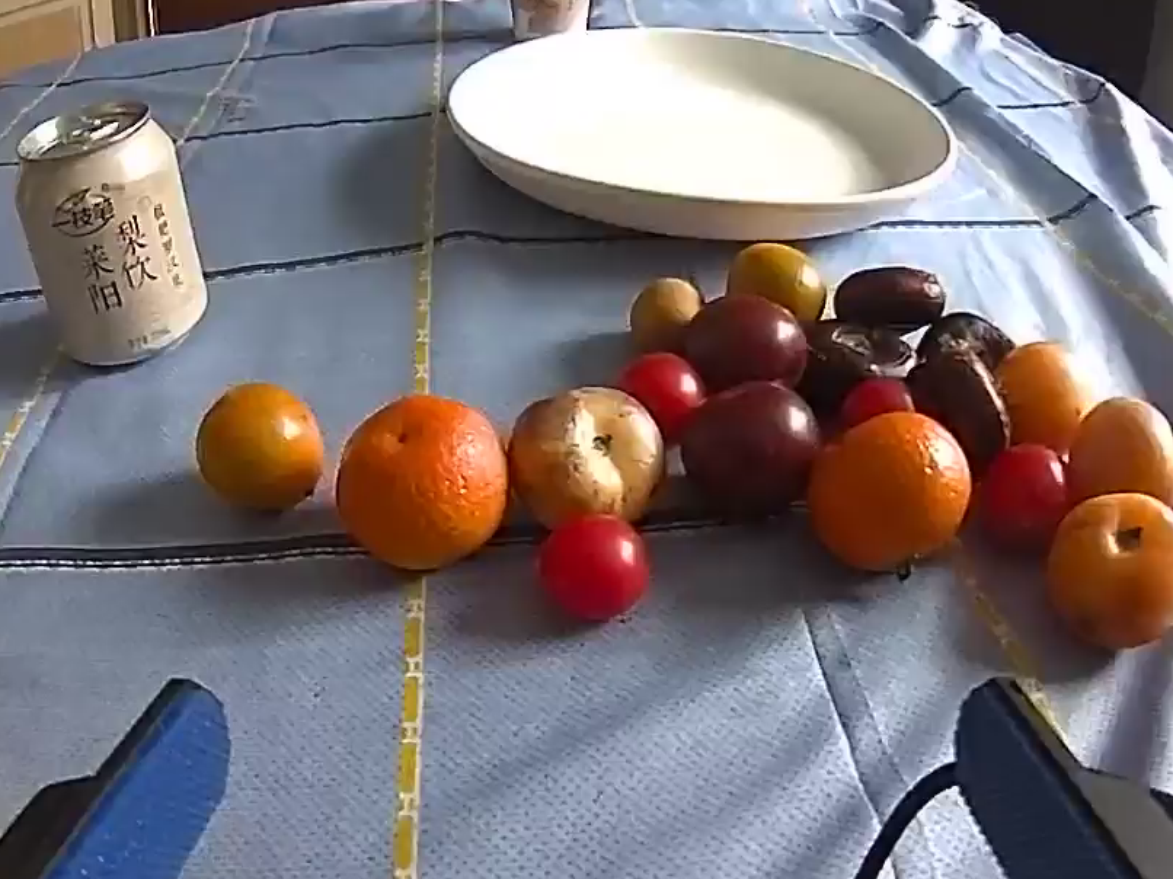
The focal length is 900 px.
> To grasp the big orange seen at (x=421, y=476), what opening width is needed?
My estimate is 4.4 centimeters.
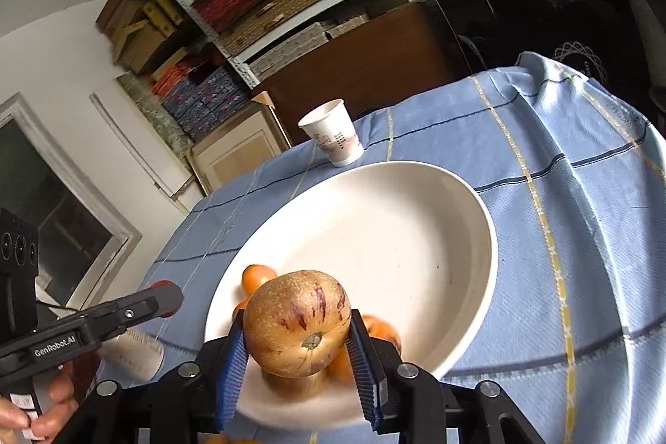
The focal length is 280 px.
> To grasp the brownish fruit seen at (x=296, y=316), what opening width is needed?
My estimate is 3.9 centimeters.
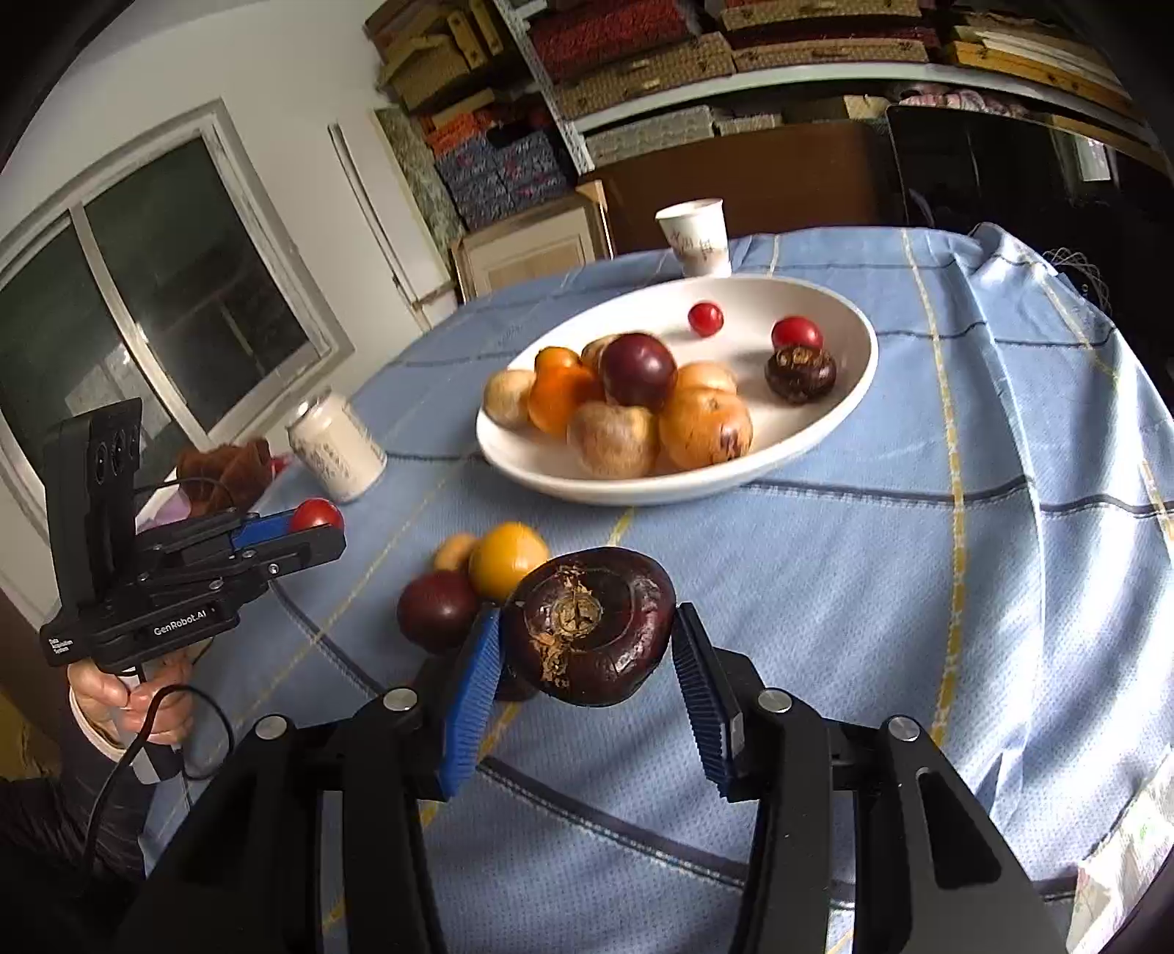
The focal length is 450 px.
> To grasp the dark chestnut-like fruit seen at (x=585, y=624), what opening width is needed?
My estimate is 4.2 centimeters.
